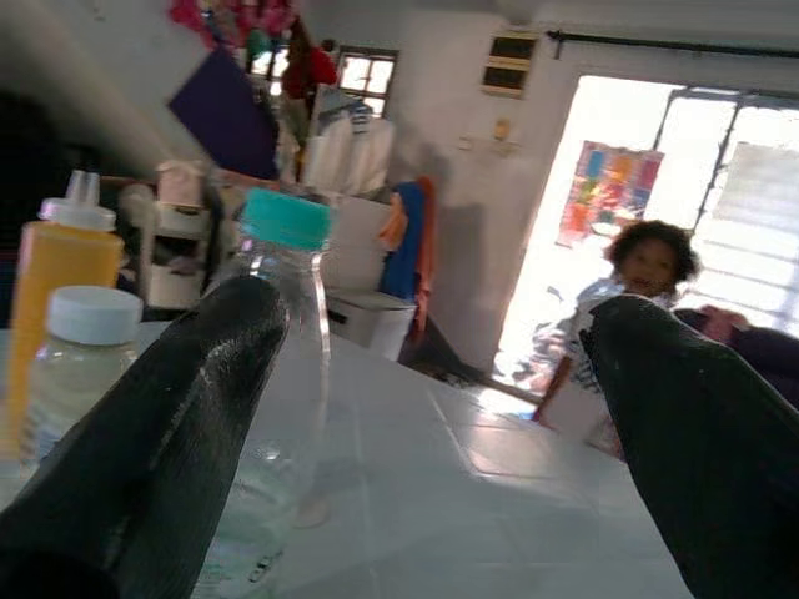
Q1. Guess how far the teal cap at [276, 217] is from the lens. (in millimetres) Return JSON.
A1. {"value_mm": 160}

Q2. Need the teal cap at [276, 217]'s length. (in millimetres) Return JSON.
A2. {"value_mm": 28}

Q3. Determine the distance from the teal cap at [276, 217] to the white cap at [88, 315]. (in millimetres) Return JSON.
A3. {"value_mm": 135}

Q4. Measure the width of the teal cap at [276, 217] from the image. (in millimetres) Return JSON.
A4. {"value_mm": 15}

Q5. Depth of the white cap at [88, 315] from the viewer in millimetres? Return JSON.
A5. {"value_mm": 236}

